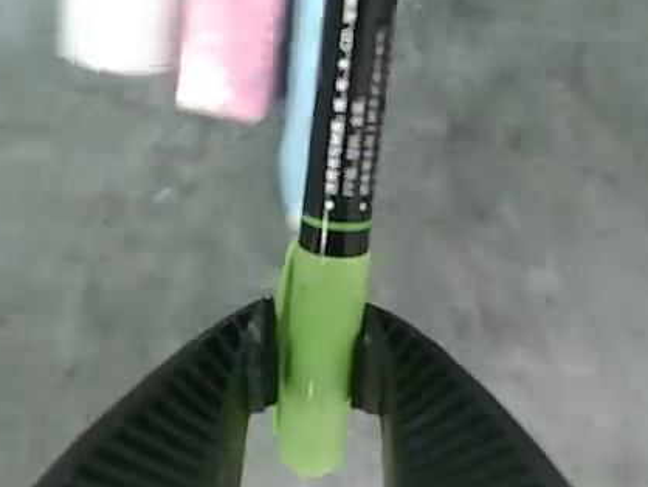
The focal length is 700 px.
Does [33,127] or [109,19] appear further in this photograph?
[33,127]

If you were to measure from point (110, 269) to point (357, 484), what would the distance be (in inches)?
3.63

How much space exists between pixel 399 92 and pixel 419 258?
4.1 cm

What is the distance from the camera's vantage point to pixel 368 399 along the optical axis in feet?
0.400

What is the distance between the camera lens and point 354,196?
11.5 cm

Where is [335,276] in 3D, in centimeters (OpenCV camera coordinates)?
(0.2, 0.6, 12.1)

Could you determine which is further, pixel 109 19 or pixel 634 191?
pixel 634 191

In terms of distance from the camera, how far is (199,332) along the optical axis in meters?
0.177

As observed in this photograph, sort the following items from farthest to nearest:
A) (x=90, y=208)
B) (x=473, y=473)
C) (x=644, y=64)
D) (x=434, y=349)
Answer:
(x=90, y=208) → (x=644, y=64) → (x=434, y=349) → (x=473, y=473)

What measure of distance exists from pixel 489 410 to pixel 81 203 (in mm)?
103

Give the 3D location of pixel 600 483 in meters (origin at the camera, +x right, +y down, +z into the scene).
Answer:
(0.078, 0.067, 0.197)

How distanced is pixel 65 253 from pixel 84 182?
0.063ft

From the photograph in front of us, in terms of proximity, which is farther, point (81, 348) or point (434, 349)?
point (81, 348)

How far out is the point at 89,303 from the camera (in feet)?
0.566

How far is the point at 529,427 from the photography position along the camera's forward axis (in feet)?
0.619

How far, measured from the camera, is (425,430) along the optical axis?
0.101 m

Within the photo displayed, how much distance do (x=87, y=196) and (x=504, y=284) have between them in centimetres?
9.9

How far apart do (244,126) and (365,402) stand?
65mm

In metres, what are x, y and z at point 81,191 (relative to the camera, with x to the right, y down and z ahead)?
(-0.054, -0.012, 0.159)

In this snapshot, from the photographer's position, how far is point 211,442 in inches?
3.89

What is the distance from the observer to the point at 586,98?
0.476 feet

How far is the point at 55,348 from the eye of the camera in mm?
178

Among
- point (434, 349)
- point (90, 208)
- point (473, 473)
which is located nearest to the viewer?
point (473, 473)
